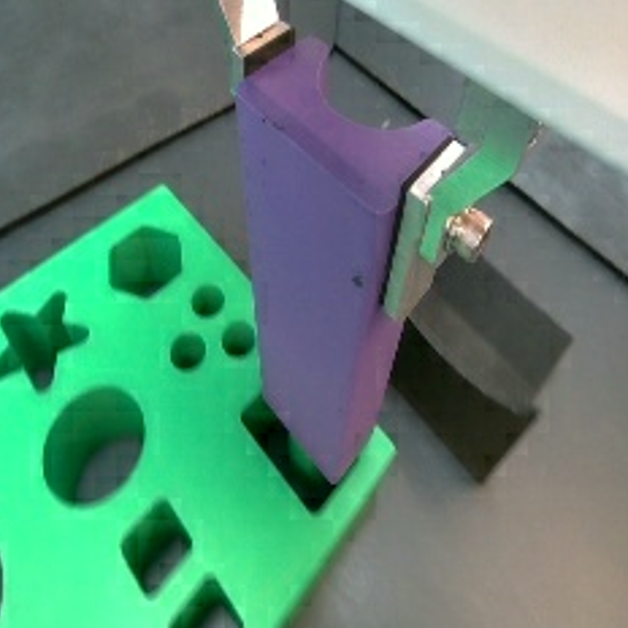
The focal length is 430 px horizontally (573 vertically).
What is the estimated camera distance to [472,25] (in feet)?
0.223

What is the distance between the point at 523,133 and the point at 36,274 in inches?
11.86

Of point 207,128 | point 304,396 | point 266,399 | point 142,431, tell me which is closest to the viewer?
point 304,396

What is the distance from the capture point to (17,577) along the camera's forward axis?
197 mm

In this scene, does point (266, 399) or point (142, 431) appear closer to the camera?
point (266, 399)

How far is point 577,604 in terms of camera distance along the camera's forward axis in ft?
0.877

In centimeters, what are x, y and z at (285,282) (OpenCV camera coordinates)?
(-1.1, -0.9, 16.2)

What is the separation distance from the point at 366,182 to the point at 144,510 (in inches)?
7.02

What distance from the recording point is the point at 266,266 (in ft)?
0.547

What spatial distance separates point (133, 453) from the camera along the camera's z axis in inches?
11.01

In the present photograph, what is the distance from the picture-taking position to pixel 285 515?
0.736 feet

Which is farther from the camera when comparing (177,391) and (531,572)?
(531,572)

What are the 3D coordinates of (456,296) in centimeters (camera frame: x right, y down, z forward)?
(12.0, -1.1, 36.0)

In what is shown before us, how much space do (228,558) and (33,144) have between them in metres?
0.326

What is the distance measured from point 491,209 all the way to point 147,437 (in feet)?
1.204

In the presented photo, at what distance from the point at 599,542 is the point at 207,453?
262 millimetres

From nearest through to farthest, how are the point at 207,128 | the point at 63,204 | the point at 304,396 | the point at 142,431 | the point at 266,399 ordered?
the point at 304,396, the point at 266,399, the point at 142,431, the point at 63,204, the point at 207,128

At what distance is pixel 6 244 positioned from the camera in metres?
0.353

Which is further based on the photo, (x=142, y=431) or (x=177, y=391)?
(x=142, y=431)

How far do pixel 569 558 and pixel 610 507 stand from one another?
0.048 meters

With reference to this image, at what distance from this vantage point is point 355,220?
0.117 m

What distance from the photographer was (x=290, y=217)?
140mm

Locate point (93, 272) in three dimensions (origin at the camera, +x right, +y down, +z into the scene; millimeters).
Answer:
(-152, -22, 286)
